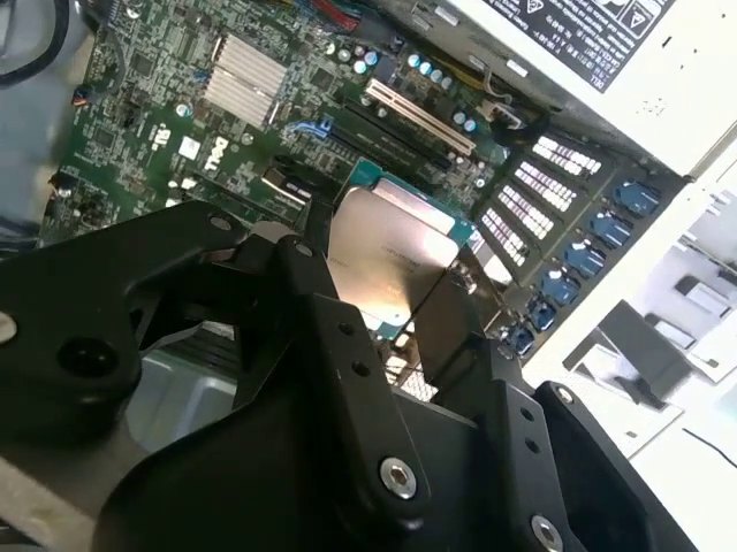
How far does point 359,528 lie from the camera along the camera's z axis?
0.188ft

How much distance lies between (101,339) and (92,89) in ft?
1.02

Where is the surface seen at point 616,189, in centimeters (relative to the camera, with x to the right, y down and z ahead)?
(13.1, -4.5, 23.8)

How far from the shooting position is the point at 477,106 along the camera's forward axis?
1.053 ft

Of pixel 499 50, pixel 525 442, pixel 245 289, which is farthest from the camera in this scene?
pixel 499 50

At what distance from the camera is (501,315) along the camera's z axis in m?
0.28

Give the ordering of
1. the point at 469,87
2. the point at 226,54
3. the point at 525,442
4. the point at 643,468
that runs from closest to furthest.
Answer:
the point at 525,442 → the point at 226,54 → the point at 469,87 → the point at 643,468

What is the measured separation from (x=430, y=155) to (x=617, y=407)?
14.76 inches

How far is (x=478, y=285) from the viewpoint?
0.31 metres

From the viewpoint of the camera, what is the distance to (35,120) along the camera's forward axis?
32.4 cm

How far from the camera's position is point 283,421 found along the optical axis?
73 millimetres

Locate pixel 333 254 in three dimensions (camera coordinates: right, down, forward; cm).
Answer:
(-1.1, -0.7, 14.9)

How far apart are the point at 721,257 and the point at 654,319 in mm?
79

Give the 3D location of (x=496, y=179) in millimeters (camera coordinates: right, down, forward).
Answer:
(99, -73, 349)

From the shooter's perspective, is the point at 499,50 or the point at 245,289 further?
the point at 499,50

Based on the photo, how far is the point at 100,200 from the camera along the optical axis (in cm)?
33.8

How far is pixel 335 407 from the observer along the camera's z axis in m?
0.07

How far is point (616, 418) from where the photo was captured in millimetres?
513

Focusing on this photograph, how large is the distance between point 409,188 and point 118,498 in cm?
11.0

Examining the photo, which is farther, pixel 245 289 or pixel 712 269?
pixel 712 269

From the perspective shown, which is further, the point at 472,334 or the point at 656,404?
the point at 656,404

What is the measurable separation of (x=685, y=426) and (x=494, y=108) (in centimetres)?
46.7

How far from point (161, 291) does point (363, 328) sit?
40 mm
